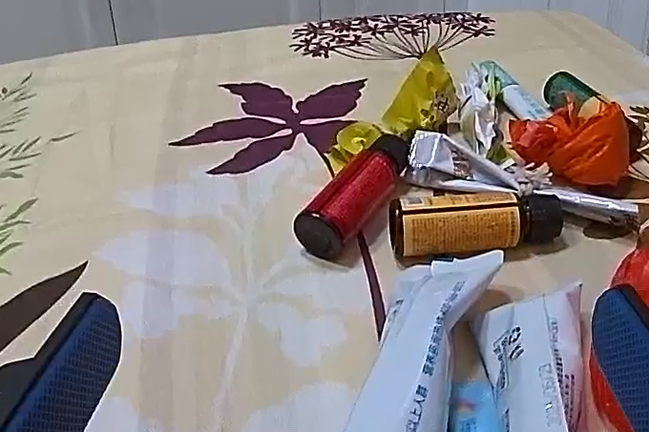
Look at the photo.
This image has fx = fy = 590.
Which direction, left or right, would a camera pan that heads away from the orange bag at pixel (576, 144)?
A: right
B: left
B

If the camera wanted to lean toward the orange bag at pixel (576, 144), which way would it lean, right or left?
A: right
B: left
A

